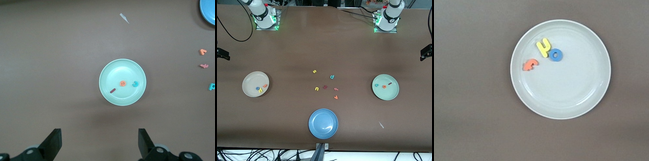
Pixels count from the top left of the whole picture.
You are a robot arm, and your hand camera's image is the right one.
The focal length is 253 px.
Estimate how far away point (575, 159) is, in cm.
56.9
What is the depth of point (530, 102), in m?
0.523
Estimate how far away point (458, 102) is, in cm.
54.0
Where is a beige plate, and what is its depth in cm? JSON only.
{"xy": [567, 88], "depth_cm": 52.5}
